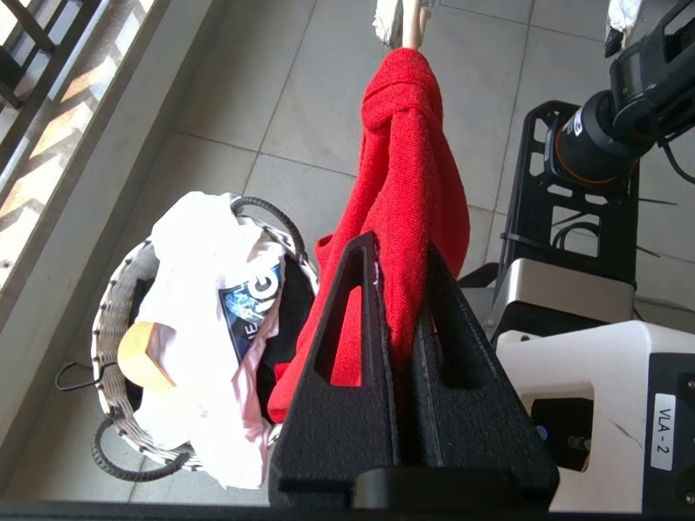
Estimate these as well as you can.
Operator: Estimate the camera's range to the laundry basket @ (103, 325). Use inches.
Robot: Roughly 28.8 in.
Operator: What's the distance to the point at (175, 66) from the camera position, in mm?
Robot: Roughly 1186 mm.
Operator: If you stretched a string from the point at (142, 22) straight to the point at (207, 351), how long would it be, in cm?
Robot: Roughly 75.1 cm.
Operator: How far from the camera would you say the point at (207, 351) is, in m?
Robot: Roughly 0.708 m.
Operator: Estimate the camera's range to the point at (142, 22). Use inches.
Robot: Roughly 39.9 in.
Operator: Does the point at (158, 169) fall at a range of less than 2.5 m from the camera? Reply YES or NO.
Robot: YES.
